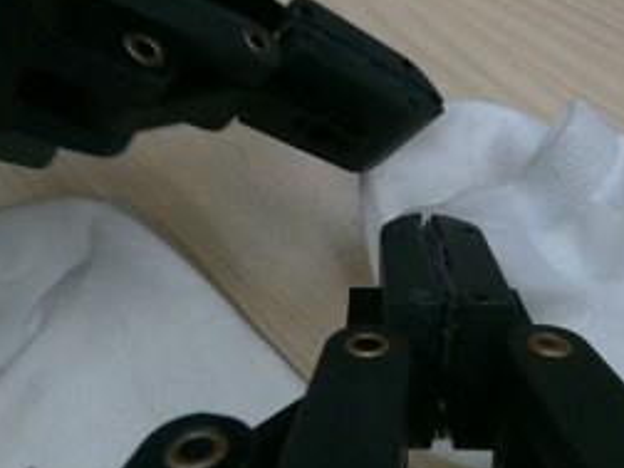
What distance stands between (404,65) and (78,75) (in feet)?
0.221

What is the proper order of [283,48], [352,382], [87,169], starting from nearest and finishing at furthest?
1. [352,382]
2. [283,48]
3. [87,169]

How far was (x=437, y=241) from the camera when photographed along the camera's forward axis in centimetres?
8.7

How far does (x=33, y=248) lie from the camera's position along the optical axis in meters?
0.162

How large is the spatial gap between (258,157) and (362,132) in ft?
0.213

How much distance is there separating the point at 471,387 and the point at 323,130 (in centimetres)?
6.3

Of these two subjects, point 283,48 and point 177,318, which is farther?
point 177,318

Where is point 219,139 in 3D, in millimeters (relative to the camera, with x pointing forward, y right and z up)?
(179, -29, 31)

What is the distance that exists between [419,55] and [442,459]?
131 millimetres

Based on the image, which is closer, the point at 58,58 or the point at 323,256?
the point at 58,58

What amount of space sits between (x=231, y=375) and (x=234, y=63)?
0.080 meters

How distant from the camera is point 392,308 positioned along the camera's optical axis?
7.2 cm

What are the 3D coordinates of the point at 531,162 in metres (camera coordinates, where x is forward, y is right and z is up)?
(0.115, 0.049, 0.016)

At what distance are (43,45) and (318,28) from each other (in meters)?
0.048

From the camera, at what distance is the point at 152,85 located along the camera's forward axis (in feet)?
0.271

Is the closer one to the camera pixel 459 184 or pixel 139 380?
pixel 459 184

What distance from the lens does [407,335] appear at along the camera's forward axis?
2.86 inches

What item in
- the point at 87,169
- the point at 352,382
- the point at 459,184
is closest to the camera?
the point at 352,382

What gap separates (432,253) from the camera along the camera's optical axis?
8.4 cm

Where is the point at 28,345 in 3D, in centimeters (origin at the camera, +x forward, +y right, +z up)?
(15.4, -7.5, -3.0)

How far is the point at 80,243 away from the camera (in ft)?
0.515

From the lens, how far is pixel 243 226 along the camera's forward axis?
0.534ft

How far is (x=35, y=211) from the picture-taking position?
6.50 inches
